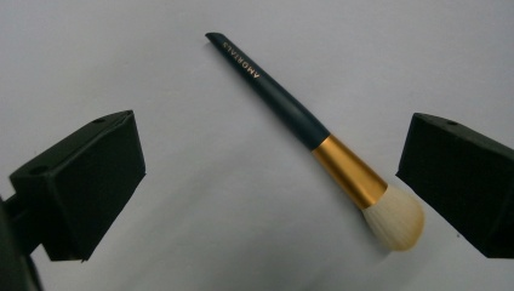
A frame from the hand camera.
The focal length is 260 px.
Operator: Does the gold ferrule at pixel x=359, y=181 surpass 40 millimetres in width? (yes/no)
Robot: No.
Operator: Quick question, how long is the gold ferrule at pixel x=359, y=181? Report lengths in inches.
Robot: It measures roughly 1.8 inches.
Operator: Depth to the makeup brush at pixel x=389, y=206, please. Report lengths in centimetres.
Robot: 15.0 centimetres, roughly.
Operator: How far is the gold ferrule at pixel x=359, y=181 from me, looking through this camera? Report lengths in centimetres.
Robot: 15.4 centimetres or so.
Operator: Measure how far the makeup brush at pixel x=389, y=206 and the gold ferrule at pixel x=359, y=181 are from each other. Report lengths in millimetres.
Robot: Just about 22 millimetres.
